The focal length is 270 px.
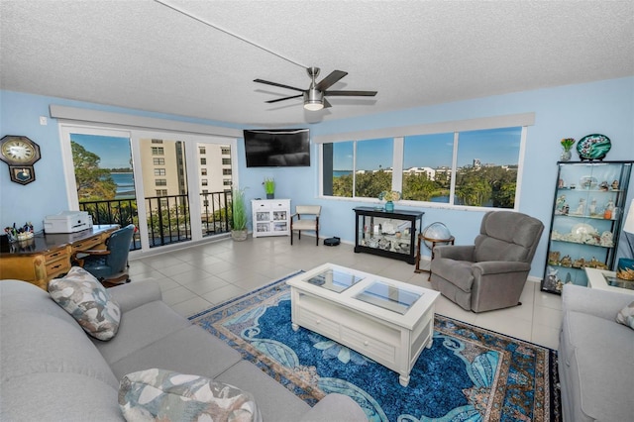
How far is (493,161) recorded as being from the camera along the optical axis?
12.4ft

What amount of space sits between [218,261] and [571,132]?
5022 mm

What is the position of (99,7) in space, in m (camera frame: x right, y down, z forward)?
(-1.33, -1.24, 1.63)

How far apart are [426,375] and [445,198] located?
2.98 m

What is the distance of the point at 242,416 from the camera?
78 cm

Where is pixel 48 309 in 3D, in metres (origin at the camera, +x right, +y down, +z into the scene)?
(-1.39, 0.51, 1.38)

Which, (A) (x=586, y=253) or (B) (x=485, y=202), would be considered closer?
(A) (x=586, y=253)

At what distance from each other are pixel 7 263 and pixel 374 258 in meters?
4.26

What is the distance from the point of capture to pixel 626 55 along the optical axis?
2279 mm

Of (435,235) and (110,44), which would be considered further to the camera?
(435,235)

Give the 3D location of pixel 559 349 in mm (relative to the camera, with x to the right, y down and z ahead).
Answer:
(1788, 1020, 1968)

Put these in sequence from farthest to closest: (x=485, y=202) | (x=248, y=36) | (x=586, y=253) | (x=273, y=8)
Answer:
(x=485, y=202) > (x=586, y=253) > (x=248, y=36) > (x=273, y=8)

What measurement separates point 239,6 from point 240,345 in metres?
2.44

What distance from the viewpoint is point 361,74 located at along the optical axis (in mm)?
2723

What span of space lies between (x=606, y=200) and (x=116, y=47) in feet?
16.3

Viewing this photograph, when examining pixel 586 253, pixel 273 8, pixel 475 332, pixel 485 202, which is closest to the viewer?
pixel 273 8

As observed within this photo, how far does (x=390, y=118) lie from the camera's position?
4.50 metres

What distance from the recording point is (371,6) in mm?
1629

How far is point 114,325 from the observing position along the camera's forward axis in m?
1.64

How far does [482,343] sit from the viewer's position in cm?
222

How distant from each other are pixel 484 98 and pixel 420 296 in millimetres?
3008

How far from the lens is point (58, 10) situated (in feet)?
5.42

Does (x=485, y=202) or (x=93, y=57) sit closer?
(x=93, y=57)
